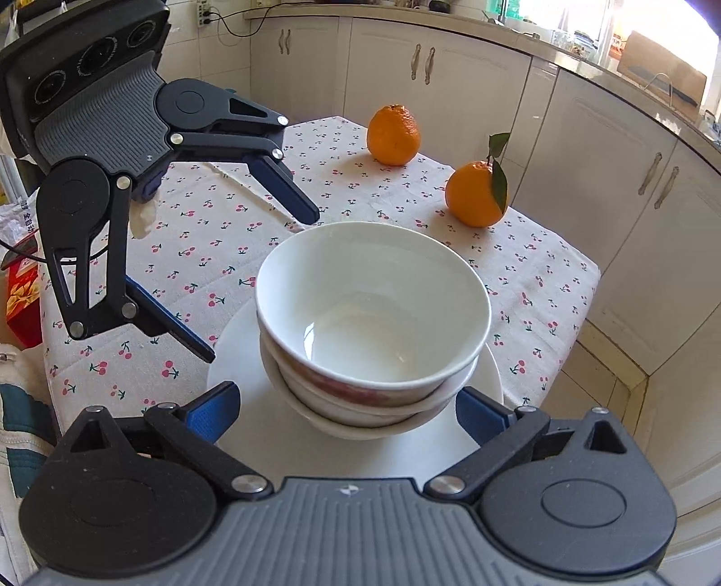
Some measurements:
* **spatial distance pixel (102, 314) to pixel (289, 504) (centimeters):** 12.7
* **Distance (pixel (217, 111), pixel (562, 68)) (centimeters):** 94.9
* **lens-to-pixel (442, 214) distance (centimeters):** 39.7
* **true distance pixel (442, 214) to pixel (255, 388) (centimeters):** 31.0
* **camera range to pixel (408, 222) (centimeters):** 37.7
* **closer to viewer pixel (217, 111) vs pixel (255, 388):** pixel (217, 111)
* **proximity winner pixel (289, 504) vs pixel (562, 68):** pixel (289, 504)
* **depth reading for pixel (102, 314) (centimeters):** 12.1
